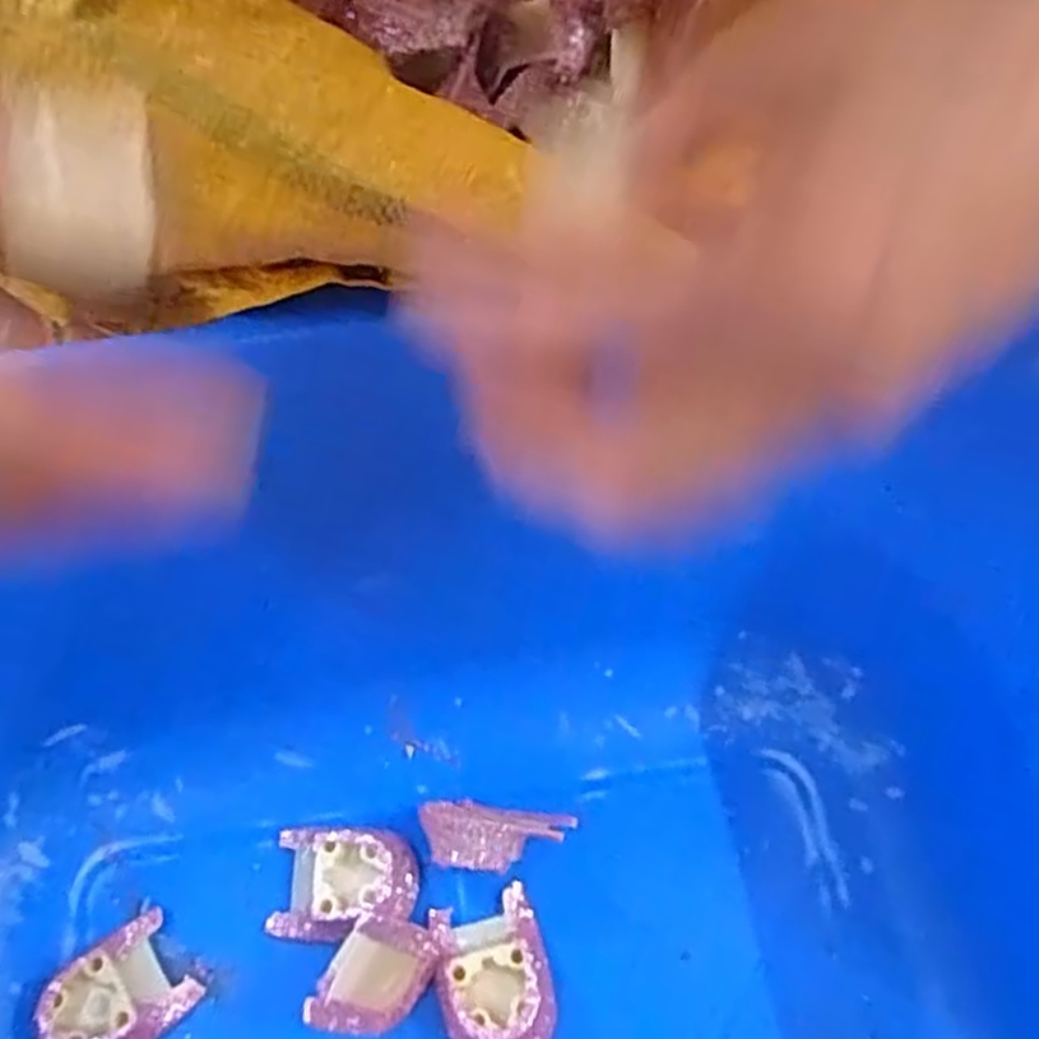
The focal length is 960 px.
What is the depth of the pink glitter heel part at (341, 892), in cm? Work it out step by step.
Edge pixels: (267, 918), (411, 917)
True span ≈ 5.4 cm
Span in pixels = √((411 - 267)² + (918 - 917)²) = 144 px
Distance from the camera = focal length · true span / span in pixels = 960 · 5.4 / 144 = 36.0 cm
